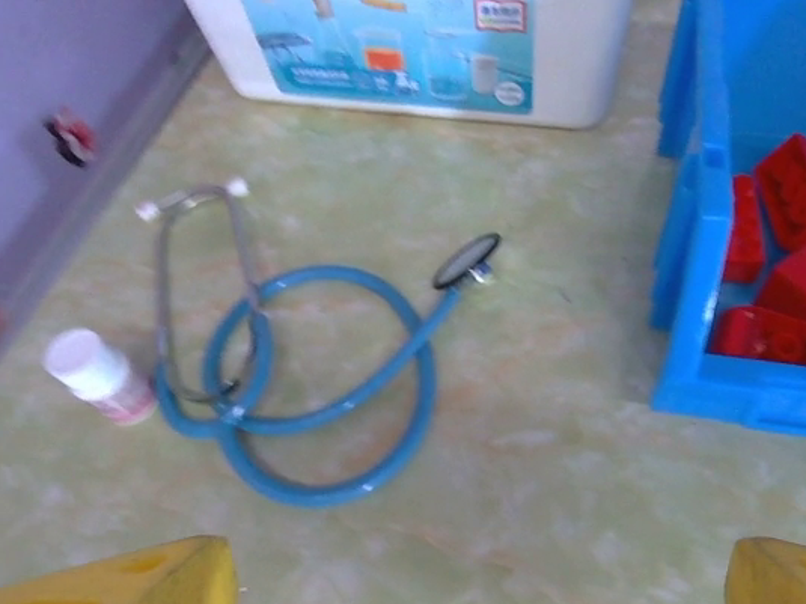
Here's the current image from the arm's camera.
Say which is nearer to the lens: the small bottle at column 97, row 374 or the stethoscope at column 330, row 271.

The small bottle is the nearer one.

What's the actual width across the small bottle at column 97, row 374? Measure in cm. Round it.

The small bottle at column 97, row 374: about 3 cm.

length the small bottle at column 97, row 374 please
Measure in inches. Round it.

2 in end to end.

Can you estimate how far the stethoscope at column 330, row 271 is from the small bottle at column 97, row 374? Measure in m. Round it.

Just about 0.13 m.

